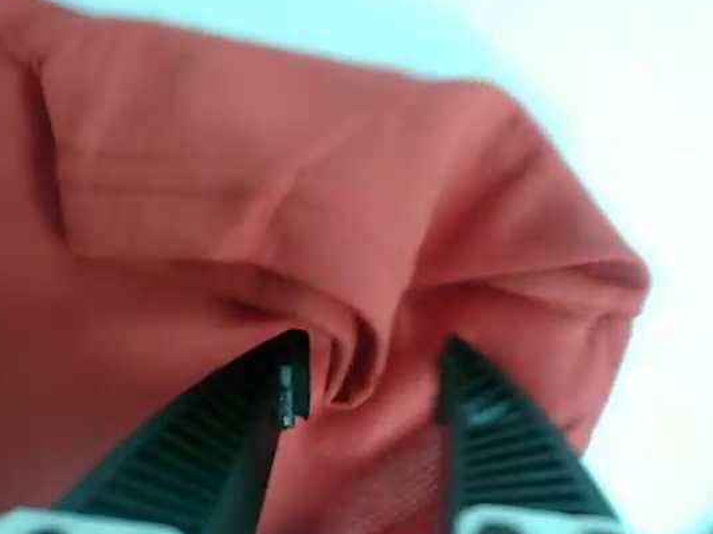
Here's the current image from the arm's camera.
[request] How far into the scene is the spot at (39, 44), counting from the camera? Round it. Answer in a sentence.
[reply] The camera depth at the spot at (39, 44) is 5 in.
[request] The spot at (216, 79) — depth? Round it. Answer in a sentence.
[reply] The photo places the spot at (216, 79) at a depth of 5 in.
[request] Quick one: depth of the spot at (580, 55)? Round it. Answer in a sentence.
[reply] The distance from the camera to the spot at (580, 55) is 5 in.
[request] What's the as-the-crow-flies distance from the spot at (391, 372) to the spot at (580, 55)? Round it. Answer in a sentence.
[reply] distance from the spot at (391, 372) to the spot at (580, 55) is roughly 3 in
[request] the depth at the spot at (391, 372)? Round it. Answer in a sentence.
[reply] The photo places the spot at (391, 372) at a depth of 6 in.
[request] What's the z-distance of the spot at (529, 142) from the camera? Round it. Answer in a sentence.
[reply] Measured from the camera, the spot at (529, 142) is 5 in away.
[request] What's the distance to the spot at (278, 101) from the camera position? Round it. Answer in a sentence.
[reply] The photo places the spot at (278, 101) at a depth of 5 in.
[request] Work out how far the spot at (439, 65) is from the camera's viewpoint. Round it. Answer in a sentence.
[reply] The spot at (439, 65) has a depth from the camera of 5 in.
